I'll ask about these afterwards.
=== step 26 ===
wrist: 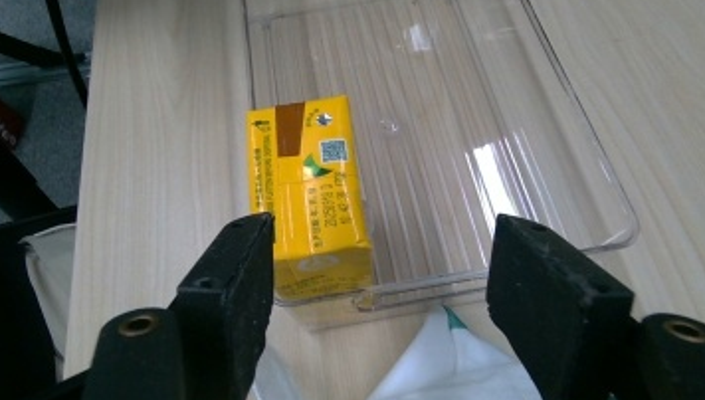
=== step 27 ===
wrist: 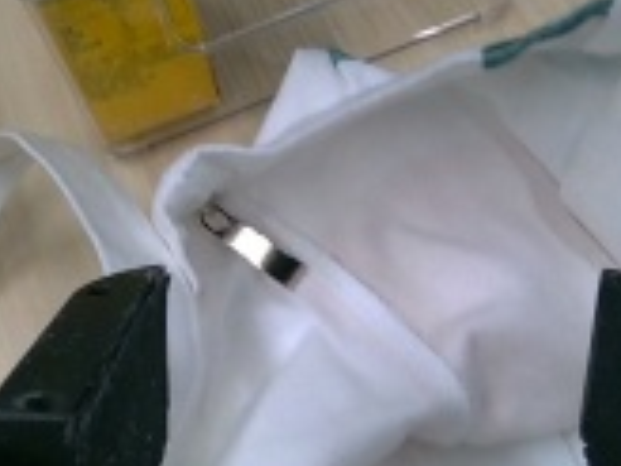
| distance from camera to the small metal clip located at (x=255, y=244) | 23 centimetres |
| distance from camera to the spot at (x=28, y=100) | 30 centimetres |
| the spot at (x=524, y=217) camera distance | 24 centimetres |
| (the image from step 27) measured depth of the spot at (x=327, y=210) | 23 centimetres |
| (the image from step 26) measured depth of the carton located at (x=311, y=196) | 15 centimetres |
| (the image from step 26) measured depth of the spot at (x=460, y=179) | 28 centimetres |
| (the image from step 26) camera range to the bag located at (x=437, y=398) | 18 centimetres |
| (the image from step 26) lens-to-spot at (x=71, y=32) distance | 124 centimetres |
